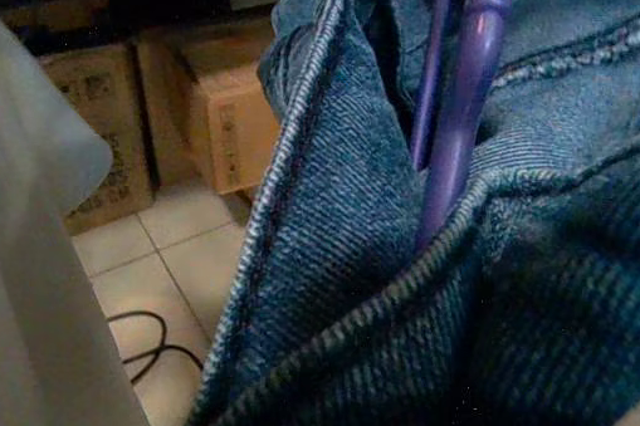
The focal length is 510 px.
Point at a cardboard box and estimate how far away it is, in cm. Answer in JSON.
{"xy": [223, 116], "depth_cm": 76.5}
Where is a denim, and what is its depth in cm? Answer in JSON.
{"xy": [586, 269], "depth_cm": 6.4}
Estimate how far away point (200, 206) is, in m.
1.068
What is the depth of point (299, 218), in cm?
7.1
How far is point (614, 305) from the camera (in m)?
0.062
